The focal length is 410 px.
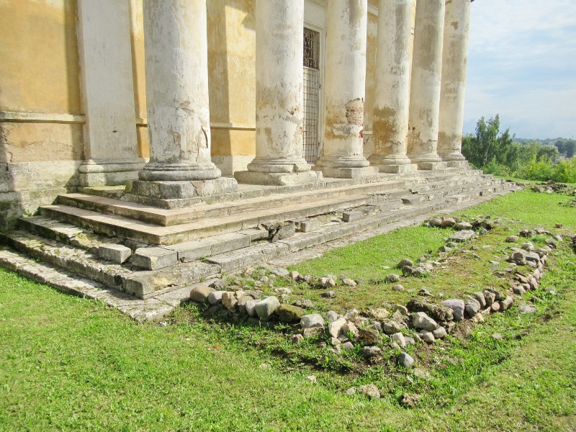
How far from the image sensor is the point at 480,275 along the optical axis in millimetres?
4891

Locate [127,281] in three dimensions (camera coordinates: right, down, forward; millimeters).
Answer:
(-1742, 716, 4445)

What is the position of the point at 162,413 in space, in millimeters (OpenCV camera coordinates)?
(-802, 1261, 2609)

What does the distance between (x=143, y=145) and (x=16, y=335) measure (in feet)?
19.0

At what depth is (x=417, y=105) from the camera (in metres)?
14.1

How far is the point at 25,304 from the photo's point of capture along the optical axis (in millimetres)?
4219

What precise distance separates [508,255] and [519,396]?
3441 mm

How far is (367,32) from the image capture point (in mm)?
15109

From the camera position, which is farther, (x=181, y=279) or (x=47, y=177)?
(x=47, y=177)

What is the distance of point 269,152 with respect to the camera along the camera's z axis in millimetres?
8492

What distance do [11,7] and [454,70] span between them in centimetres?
1423

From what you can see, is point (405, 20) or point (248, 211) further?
point (405, 20)

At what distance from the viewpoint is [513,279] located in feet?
15.9

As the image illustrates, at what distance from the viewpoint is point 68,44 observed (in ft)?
24.2

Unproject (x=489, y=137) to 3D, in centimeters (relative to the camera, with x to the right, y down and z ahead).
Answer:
(1304, -506, 2648)

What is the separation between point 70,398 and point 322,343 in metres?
1.86

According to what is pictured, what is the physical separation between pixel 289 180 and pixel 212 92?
3.49 meters

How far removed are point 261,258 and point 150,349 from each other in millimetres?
2411

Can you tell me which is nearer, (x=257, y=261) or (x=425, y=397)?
(x=425, y=397)

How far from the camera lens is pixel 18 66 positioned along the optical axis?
22.2ft

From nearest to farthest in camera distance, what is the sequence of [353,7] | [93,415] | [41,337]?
[93,415], [41,337], [353,7]

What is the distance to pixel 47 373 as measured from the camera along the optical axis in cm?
304

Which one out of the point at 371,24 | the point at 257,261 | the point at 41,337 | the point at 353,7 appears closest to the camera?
the point at 41,337
